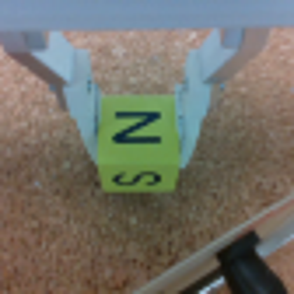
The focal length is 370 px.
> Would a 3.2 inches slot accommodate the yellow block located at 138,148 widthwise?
Yes.
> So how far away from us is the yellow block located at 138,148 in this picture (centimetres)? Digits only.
16.5
